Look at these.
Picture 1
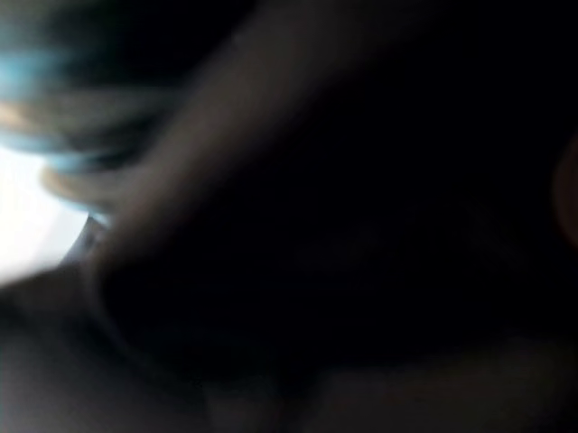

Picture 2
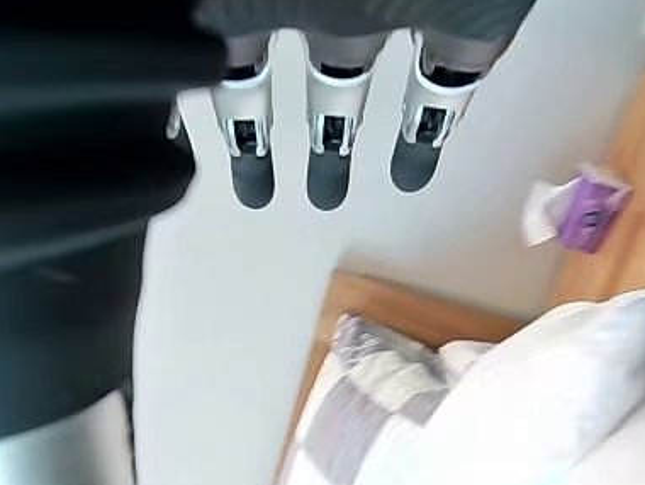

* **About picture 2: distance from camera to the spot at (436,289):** 1001 millimetres.
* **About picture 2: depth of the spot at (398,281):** 994 millimetres.
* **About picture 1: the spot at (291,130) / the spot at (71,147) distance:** 82 millimetres.
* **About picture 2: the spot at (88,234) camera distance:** 71 millimetres.
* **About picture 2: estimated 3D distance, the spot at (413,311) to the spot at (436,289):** 65 millimetres.
